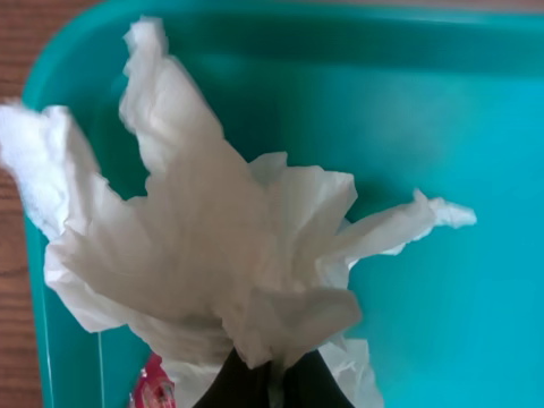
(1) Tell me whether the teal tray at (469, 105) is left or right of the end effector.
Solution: It's right for the teal tray at (469, 105).
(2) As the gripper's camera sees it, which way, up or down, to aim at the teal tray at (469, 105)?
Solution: Up from the camera's view.
